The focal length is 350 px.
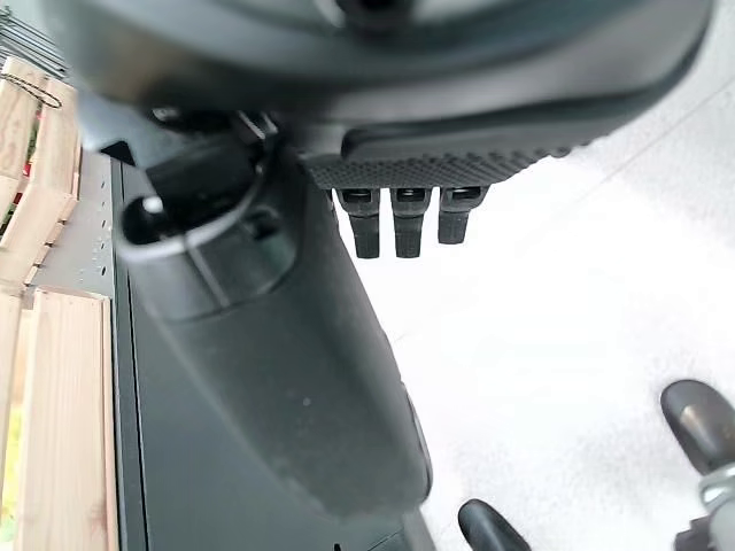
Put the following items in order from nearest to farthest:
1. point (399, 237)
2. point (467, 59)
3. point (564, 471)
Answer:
point (467, 59), point (399, 237), point (564, 471)

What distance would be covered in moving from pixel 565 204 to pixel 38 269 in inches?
35.63

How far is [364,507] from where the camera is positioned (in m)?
0.076

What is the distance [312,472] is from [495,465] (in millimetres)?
509

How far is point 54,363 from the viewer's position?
13.21 inches

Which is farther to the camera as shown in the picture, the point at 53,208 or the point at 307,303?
the point at 53,208

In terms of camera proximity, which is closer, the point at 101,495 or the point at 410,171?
the point at 410,171

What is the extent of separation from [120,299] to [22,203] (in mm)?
319

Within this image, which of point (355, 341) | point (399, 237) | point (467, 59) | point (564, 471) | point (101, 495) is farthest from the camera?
point (564, 471)

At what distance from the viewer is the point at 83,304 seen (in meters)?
0.389

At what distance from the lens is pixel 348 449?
69mm

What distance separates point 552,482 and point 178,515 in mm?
439

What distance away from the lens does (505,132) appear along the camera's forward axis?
56mm

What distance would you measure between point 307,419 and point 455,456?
20.87 inches

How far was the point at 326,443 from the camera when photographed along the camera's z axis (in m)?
0.067

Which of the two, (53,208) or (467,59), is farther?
(53,208)

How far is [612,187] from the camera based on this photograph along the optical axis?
1.542 ft

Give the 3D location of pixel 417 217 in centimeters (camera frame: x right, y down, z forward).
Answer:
(2.3, -3.0, 15.4)

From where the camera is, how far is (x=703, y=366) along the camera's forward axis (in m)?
0.393

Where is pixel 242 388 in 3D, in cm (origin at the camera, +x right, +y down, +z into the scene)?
(-2.1, 1.8, 6.0)

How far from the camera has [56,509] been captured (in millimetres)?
272

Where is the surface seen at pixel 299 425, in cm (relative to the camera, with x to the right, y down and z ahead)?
(-1.2, 2.6, 6.5)

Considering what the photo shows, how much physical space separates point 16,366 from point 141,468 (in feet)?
0.482
